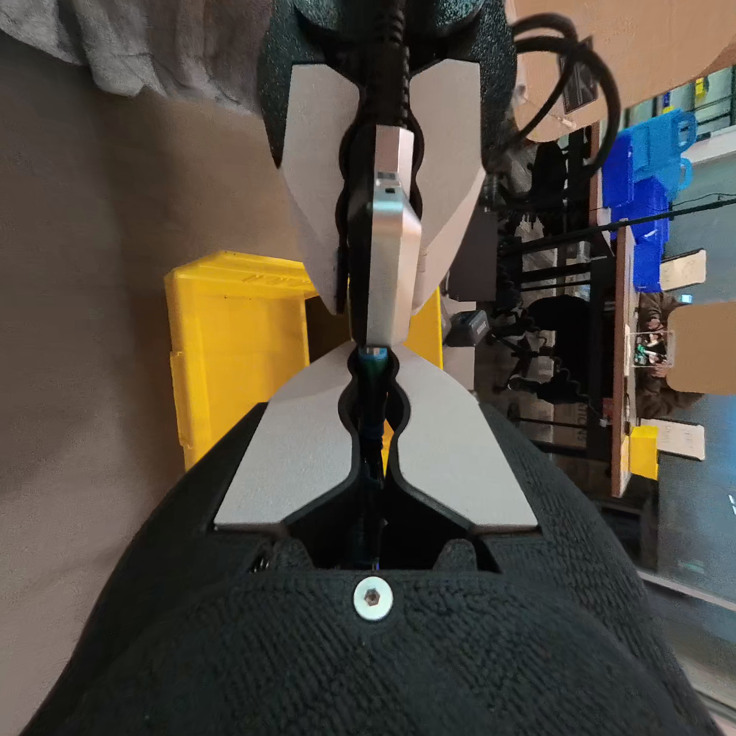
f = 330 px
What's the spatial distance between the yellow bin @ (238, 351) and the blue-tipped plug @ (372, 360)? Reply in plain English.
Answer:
Around 268 mm, point to point.
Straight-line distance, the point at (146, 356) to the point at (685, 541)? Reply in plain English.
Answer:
They're about 4271 mm apart.
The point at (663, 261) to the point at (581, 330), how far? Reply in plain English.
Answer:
Straight line: 939 mm.
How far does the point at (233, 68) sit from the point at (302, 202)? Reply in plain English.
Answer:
171 mm or so.
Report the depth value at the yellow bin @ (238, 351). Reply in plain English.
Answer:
Its depth is about 341 mm.
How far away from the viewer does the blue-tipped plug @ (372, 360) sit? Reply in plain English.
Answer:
Somewhere near 110 mm.
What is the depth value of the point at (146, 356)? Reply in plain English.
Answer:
The depth is 286 mm.
